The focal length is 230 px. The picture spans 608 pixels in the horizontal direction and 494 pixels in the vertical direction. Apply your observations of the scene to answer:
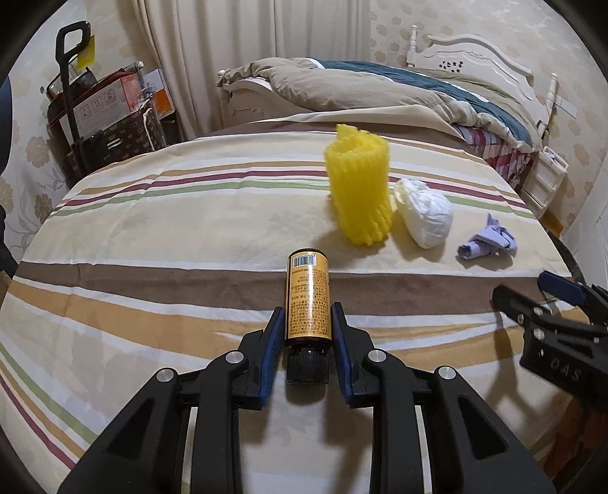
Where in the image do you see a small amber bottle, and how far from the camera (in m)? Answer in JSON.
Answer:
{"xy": [307, 296], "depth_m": 0.111}

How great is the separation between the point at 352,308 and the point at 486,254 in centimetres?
12.6

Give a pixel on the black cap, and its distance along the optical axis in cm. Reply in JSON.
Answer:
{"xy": [307, 366], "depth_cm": 9.6}

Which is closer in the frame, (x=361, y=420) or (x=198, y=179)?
(x=361, y=420)

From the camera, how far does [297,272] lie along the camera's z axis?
4.77 inches

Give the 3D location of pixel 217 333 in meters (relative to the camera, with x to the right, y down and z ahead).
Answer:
(-0.050, 0.045, 0.122)

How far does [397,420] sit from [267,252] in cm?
13.1

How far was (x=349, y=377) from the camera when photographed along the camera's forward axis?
7.0cm

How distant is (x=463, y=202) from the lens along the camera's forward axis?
0.199 m

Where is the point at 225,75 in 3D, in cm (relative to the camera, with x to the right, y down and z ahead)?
(-47.0, -105.9, 100.6)

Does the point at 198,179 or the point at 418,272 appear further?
the point at 198,179

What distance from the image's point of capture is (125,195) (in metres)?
0.221

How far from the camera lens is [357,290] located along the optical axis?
5.49 inches

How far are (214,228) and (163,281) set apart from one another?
5.9cm

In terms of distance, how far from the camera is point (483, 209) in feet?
0.637

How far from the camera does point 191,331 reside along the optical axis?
0.122m

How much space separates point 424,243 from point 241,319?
5.23 inches

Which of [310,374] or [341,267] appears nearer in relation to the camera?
[310,374]

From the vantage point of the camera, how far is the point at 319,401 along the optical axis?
99 mm
